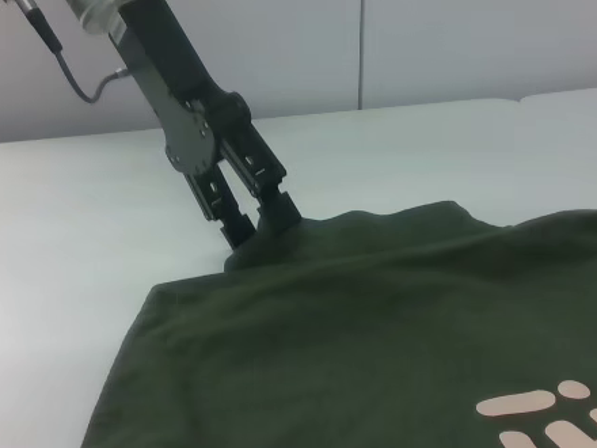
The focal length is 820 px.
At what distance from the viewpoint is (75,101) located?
79.5cm

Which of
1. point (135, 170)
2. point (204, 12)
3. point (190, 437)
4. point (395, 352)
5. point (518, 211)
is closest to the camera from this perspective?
point (190, 437)

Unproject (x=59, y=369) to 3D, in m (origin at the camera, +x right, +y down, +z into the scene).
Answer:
(-0.121, 0.074, 0.418)

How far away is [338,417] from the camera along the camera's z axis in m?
0.370

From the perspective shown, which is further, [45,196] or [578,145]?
[578,145]

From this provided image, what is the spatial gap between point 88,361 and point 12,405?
4.5cm

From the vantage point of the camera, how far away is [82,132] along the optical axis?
31.77 inches

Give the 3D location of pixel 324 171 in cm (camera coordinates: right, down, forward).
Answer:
(2.2, -4.3, 67.5)

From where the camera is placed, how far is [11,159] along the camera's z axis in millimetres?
709

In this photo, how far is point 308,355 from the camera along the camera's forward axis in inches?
16.35

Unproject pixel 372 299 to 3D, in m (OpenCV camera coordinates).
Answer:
(0.042, 0.043, 0.464)

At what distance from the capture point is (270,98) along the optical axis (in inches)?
33.10

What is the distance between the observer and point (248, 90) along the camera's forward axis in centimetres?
83.2

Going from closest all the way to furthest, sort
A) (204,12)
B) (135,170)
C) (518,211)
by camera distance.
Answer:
(518,211)
(135,170)
(204,12)

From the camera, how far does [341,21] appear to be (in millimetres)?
825

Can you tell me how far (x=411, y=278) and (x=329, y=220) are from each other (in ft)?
0.335

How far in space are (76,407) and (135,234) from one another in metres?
0.196

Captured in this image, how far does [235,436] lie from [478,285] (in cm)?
18.7

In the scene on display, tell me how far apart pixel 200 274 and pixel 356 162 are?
230 mm

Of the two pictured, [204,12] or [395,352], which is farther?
[204,12]

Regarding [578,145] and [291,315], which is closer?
[291,315]

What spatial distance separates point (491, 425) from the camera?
1.186ft

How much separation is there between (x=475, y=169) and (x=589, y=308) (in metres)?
0.237
